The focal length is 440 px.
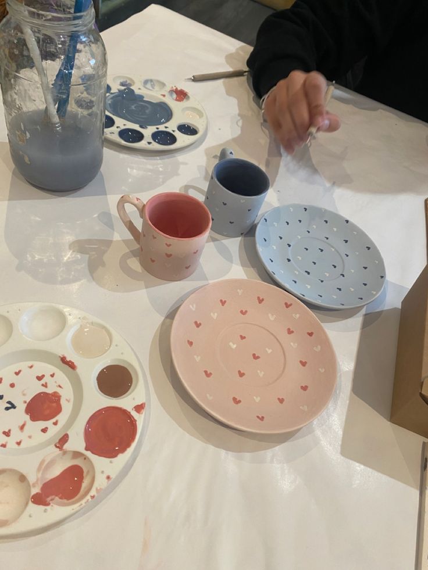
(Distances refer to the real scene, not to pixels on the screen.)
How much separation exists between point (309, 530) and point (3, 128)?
69 centimetres

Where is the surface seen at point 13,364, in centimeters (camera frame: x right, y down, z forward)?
(-21, 8, 45)

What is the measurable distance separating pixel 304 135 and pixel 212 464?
532 millimetres

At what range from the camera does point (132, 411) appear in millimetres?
443

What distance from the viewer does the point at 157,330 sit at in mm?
534

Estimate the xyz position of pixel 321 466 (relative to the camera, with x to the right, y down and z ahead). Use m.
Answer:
(0.12, 0.20, 0.47)

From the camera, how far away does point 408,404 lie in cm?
50

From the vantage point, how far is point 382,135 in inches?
37.7

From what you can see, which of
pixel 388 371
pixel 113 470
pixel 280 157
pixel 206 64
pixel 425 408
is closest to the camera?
pixel 113 470

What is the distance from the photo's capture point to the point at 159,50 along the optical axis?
0.95 metres

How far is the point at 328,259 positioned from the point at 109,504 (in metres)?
0.45

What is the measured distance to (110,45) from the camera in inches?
36.1

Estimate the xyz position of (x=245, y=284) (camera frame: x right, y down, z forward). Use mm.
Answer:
(42, -1, 590)

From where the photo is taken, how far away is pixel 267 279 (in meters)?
0.63

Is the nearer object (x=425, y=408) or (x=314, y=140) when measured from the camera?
(x=425, y=408)

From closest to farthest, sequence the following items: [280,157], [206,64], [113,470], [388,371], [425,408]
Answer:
[113,470] → [425,408] → [388,371] → [280,157] → [206,64]

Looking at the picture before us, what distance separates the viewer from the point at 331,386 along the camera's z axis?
1.68ft

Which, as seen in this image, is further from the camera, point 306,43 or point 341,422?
point 306,43

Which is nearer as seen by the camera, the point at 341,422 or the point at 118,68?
the point at 341,422

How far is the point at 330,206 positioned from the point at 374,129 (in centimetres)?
31

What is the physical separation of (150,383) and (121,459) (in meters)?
0.10

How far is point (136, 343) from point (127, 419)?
0.33ft

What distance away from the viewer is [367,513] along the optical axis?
46cm
